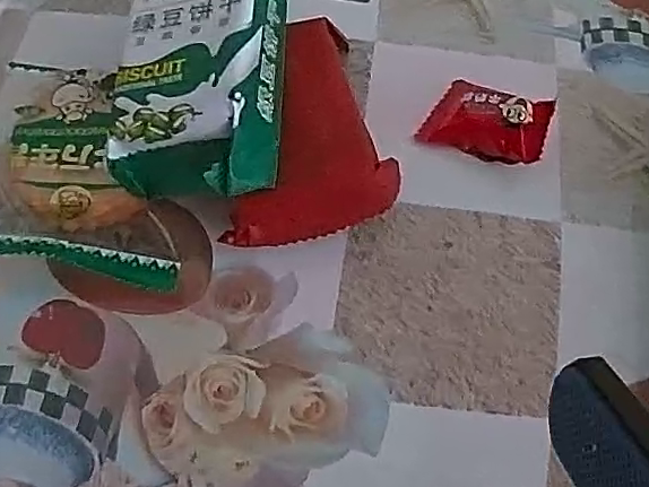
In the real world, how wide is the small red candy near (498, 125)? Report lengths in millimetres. 22 millimetres
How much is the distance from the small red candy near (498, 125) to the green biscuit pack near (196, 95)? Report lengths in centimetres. 9.5 centimetres
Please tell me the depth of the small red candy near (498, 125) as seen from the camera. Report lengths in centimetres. 20.7 centimetres
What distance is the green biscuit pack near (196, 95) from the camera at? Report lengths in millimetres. 178 millimetres
